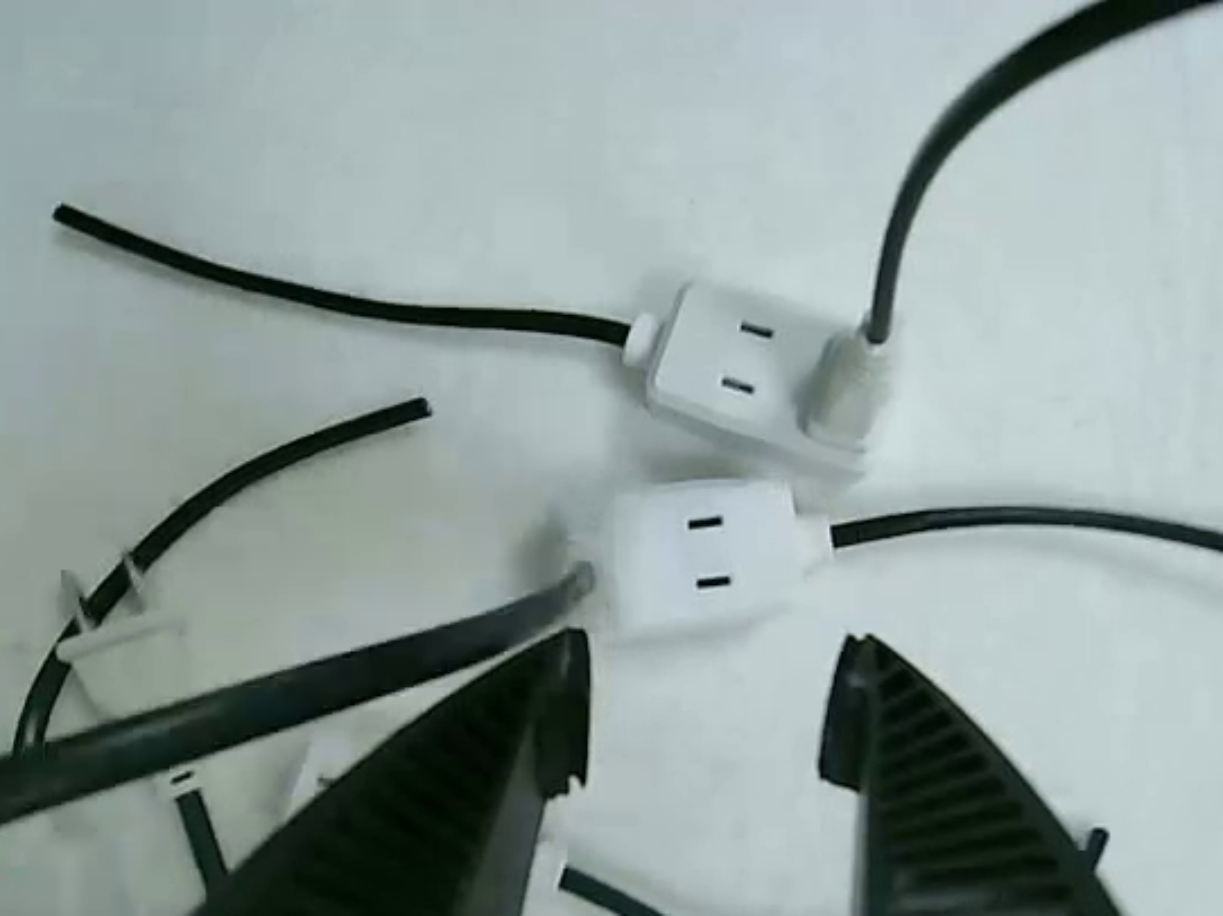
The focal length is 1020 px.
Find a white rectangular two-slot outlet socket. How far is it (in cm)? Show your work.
Location: (704, 557)
Endpoints: (603, 567), (831, 536)
Span in pixels = √((831 − 603)² + (567 − 536)²) = 230 px
Real span ≈ 4.9 cm
Distance = focal length × real span ÷ span in pixels = 1020 × 4.9 ÷ 230 = 21.7 cm
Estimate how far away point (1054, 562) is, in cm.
21.6
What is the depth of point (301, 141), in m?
0.234
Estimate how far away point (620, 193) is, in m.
0.229
